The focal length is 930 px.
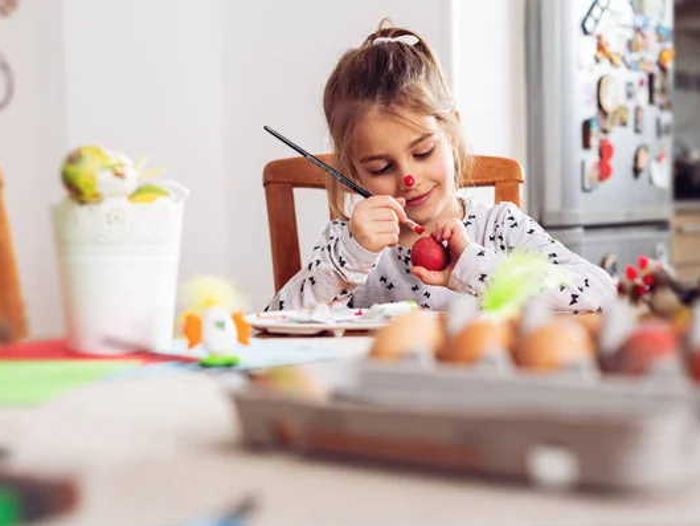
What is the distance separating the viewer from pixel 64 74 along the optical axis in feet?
10.6

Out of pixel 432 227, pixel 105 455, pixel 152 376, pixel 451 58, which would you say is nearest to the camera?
pixel 105 455

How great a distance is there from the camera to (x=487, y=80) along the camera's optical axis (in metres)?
2.65

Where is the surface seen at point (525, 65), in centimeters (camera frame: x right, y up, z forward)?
(52, 58, 276)

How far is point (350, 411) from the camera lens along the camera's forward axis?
1.38ft

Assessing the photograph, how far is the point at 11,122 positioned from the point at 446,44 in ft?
5.44

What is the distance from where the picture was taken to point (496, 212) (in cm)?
172

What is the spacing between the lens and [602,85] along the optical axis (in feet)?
9.21

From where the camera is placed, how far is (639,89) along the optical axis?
2.97 meters

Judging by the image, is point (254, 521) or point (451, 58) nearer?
point (254, 521)

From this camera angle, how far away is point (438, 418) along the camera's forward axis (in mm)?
400

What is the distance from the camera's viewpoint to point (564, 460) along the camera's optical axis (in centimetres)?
41

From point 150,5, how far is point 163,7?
0.14 feet

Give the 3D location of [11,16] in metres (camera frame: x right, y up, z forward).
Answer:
(-1.18, 0.86, 3.28)

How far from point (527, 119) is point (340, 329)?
1.94 metres

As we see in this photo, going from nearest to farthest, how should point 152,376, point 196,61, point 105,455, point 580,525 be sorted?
point 580,525, point 105,455, point 152,376, point 196,61

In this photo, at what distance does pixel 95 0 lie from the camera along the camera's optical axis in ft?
10.4

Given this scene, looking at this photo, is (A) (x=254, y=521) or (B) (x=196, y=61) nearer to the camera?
(A) (x=254, y=521)

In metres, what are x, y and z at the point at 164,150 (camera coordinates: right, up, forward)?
(-0.63, 0.38, 3.18)

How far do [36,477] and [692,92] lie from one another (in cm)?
408

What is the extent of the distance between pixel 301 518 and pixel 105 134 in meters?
2.99

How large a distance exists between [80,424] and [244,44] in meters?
2.68

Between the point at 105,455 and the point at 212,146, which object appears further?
the point at 212,146
